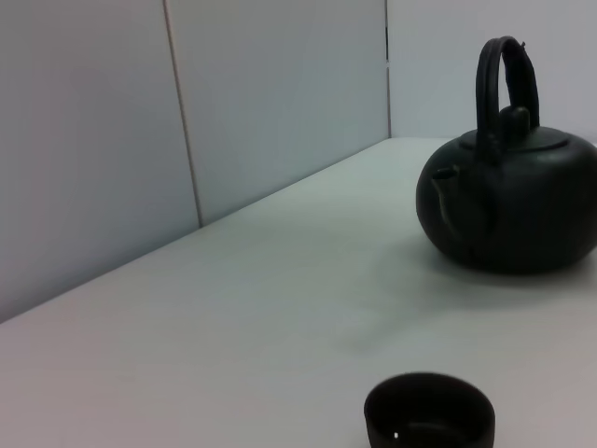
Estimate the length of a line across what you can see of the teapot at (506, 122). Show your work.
Real span ≈ 16.1 cm
Opposite edges: (506, 36), (506, 273)
Span in the image = 273 - 36 = 237 px
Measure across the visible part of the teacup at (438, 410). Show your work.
Real span ≈ 5.1 cm
Opposite edges: (364, 410), (493, 410)
Span in the image = 493 - 364 = 129 px
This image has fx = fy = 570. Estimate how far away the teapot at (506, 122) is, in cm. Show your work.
Distance from the camera = focal length · real span / span in the image = 570 · 16.1 / 237 = 38.7 cm
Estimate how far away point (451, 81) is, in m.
0.78
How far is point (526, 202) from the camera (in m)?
0.36
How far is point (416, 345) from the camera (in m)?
0.33
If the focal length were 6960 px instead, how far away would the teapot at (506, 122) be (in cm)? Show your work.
Distance from the camera = focal length · real span / span in the image = 6960 · 16.1 / 237 = 472.8 cm
